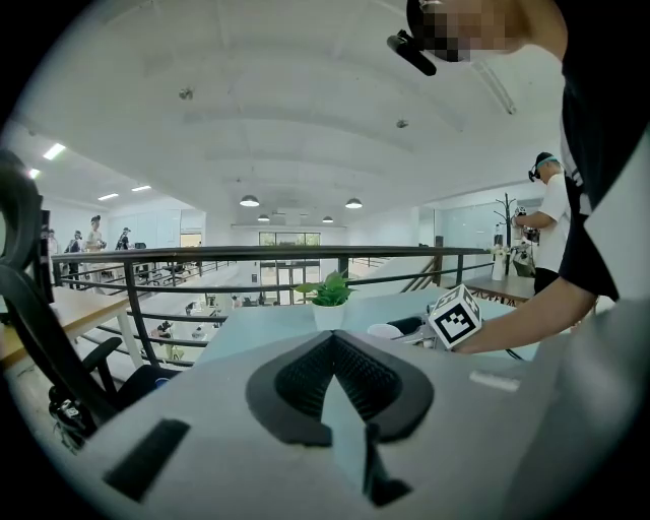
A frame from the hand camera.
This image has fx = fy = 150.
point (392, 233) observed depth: 4.72 metres
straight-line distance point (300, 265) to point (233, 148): 5.59 metres
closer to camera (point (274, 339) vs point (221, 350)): Point (221, 350)
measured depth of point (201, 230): 4.07 metres
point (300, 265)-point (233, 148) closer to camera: Point (233, 148)
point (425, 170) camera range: 3.29 metres
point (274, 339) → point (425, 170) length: 4.68 metres
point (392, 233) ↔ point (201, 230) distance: 6.18 metres
